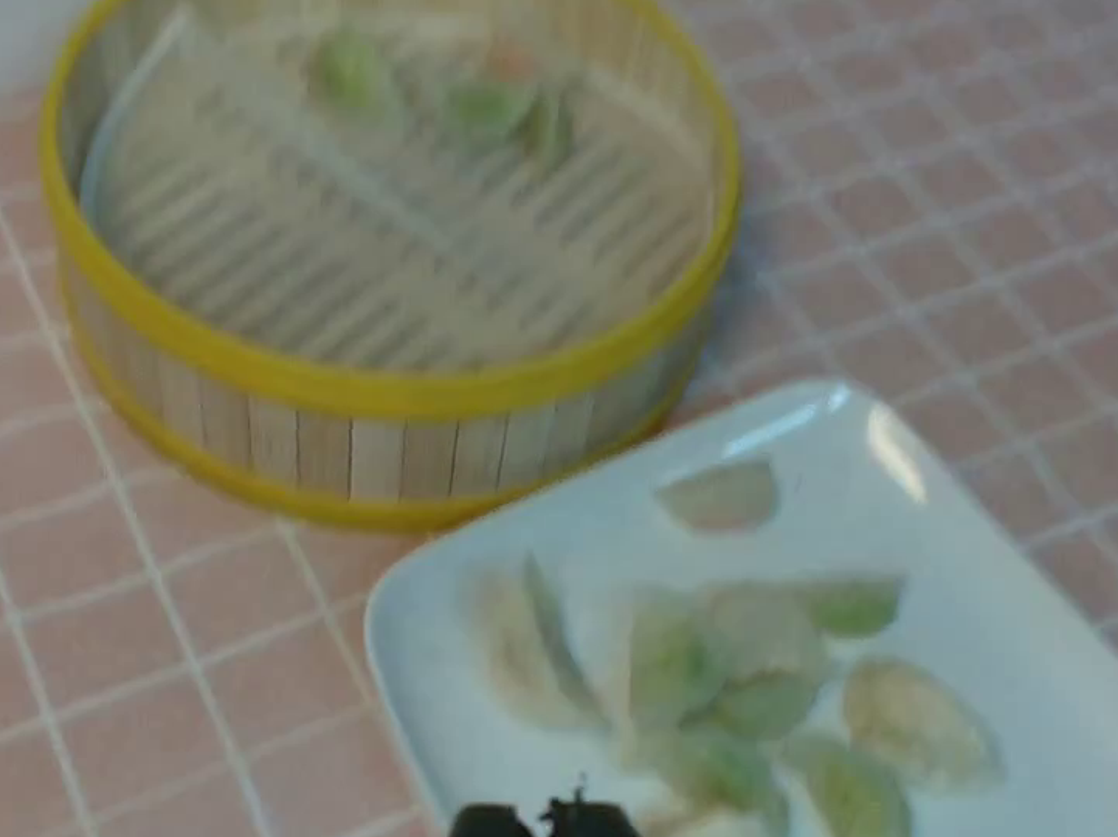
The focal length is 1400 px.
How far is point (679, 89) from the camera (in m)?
0.57
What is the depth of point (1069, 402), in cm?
58.8
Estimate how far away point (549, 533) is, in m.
0.50
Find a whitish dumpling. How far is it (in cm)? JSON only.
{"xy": [912, 724], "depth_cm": 47.6}
